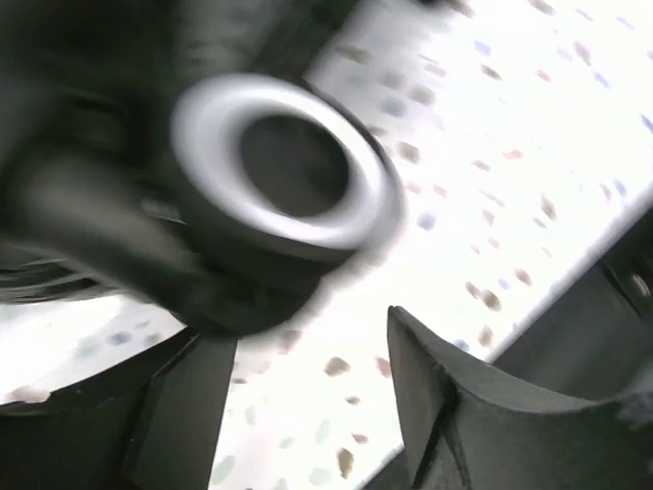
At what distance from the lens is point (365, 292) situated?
1.027 feet

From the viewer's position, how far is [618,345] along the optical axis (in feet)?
1.200

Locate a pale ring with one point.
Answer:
(291, 174)

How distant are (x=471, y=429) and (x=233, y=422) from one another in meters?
0.248

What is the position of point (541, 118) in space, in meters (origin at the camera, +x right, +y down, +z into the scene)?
(0.204, -0.127, 0.387)

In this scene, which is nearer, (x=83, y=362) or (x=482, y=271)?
(x=83, y=362)

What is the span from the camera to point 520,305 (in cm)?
34.9

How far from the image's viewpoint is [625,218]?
15.61 inches

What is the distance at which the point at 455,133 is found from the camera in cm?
35.8

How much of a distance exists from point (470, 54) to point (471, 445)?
1.299 ft

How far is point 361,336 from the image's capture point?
0.307 meters

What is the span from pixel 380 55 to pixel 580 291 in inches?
11.10

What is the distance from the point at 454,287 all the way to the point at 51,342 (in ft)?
0.970

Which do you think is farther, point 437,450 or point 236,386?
point 236,386

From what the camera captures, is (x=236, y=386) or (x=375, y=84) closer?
(x=236, y=386)

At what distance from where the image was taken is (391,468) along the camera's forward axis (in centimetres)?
29.6

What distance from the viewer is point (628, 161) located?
16.11 inches

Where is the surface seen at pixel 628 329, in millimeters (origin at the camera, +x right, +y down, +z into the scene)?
(279, 76, 372)
